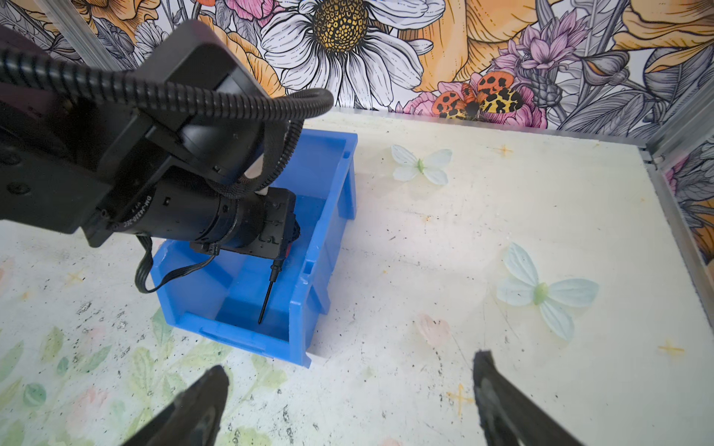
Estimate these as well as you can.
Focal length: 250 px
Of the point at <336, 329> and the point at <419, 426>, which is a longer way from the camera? point at <336, 329>
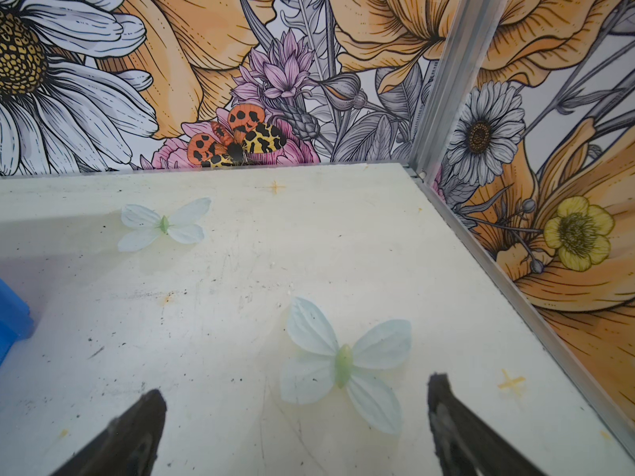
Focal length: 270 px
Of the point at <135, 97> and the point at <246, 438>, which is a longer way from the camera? point at <135, 97>
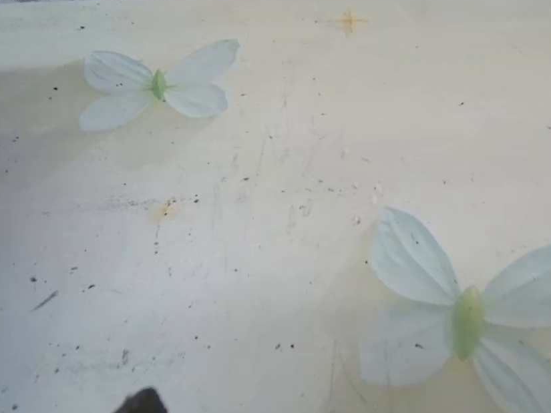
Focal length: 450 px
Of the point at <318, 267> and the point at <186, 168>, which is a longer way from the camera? point at <186, 168>
